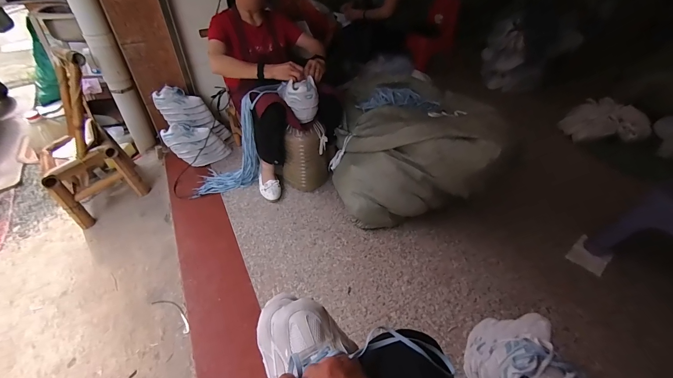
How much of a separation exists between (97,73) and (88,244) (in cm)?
92.3

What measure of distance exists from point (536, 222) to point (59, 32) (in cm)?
233.2

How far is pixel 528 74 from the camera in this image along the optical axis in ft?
6.970

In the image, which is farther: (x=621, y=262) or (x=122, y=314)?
(x=621, y=262)

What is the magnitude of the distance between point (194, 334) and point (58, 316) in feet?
1.679

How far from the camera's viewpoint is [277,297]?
0.543 meters

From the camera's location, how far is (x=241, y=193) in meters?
1.379

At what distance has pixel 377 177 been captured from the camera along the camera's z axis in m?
1.128

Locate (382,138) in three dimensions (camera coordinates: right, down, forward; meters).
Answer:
(0.166, -0.180, 1.067)

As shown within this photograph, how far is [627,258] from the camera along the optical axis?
3.826ft

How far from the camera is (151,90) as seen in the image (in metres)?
1.499

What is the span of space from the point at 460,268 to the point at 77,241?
5.047ft

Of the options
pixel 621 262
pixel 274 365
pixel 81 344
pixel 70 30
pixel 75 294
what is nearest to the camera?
pixel 274 365

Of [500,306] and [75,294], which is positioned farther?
[75,294]

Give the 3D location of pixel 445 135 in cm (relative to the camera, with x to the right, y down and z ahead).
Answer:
(34.9, -17.3, 95.7)

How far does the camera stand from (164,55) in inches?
56.23

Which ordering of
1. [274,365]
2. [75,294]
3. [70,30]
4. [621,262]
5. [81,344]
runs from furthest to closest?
[70,30]
[621,262]
[75,294]
[81,344]
[274,365]

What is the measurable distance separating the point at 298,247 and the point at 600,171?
142.6 centimetres

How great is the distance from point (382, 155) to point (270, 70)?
1.764ft

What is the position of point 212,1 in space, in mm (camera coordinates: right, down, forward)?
(-535, -810, 1288)

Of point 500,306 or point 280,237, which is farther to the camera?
point 280,237

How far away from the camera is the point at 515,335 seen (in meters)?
0.690

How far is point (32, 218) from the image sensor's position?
1366 mm
